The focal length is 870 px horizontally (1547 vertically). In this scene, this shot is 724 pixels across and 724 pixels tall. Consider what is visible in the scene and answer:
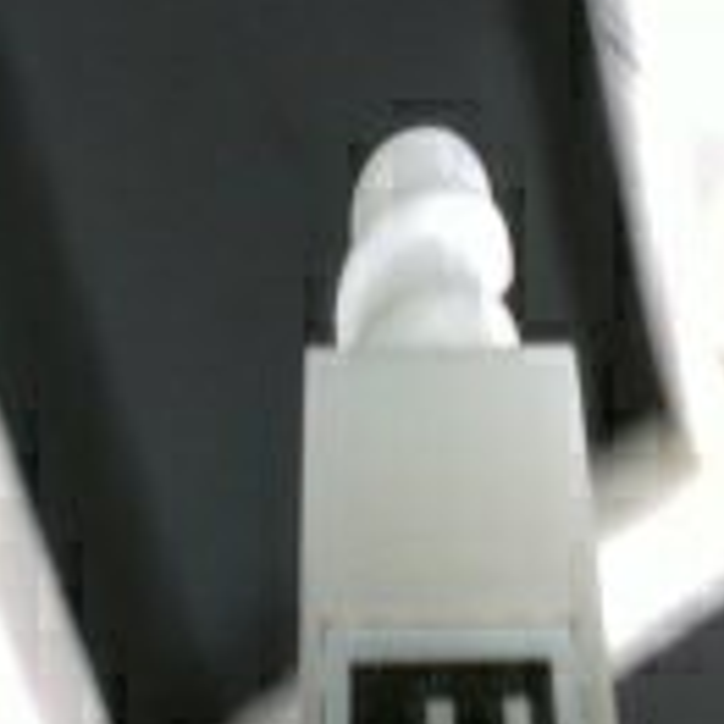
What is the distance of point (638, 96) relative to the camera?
0.242 m

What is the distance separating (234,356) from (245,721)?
0.068 m

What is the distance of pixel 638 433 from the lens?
26.2cm

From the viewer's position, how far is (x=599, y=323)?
0.257m

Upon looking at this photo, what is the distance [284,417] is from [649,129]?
11.5 centimetres

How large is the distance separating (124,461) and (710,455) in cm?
17.3

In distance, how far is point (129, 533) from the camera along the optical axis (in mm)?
268

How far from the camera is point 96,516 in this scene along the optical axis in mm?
267

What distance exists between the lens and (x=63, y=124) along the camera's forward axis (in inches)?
9.74

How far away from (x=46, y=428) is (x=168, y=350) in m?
0.038

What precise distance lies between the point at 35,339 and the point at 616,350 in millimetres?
170

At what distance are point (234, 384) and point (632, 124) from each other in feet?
0.401

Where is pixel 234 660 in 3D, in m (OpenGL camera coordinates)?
(-0.040, -0.053, -0.275)

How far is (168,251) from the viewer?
25.4 centimetres

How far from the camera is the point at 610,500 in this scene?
0.259 m

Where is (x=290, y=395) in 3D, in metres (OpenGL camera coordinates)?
(-0.021, -0.006, -0.261)

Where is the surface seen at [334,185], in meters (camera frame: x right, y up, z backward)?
(-0.008, 0.028, -0.250)

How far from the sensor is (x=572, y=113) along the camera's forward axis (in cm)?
24.7
